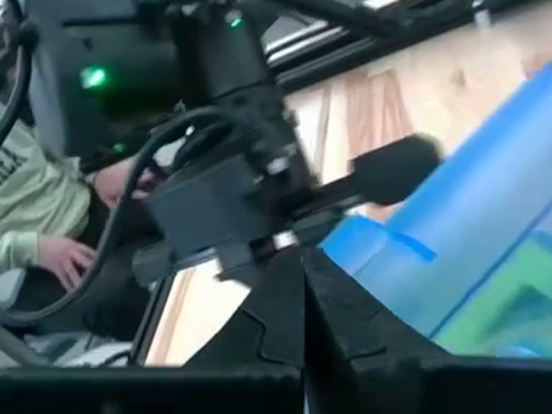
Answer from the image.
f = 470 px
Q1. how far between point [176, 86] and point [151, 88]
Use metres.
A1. 0.014 m

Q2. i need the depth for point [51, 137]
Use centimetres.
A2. 20.9 cm

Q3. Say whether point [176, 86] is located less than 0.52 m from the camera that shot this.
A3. yes

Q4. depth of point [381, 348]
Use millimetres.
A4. 64 mm

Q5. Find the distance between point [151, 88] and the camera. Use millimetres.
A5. 218 mm

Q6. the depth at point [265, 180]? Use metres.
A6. 0.196 m

